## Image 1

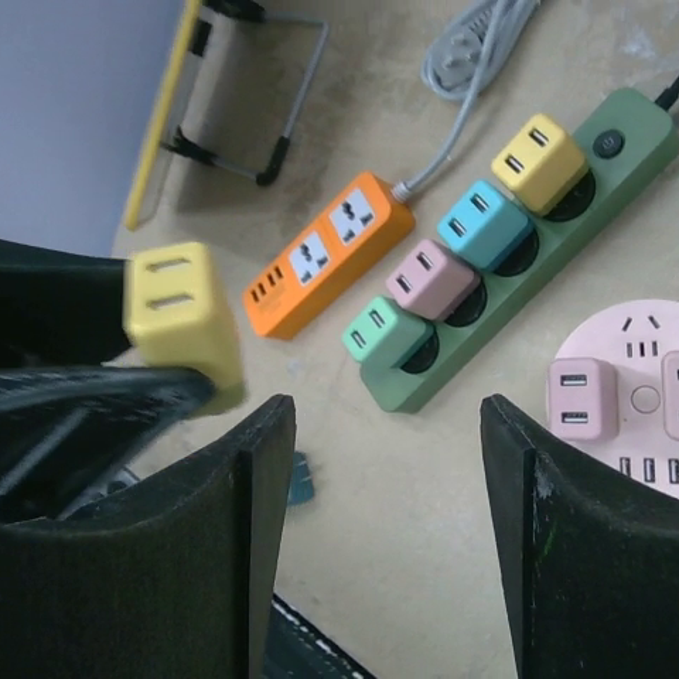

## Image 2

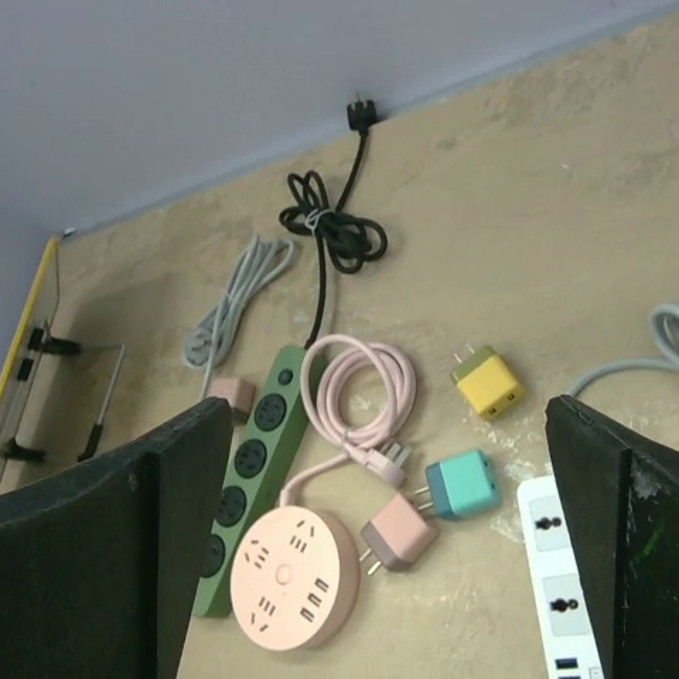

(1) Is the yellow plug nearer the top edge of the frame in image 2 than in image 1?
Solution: no
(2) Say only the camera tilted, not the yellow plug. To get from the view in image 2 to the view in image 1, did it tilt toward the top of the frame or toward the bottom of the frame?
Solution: toward the bottom of the frame
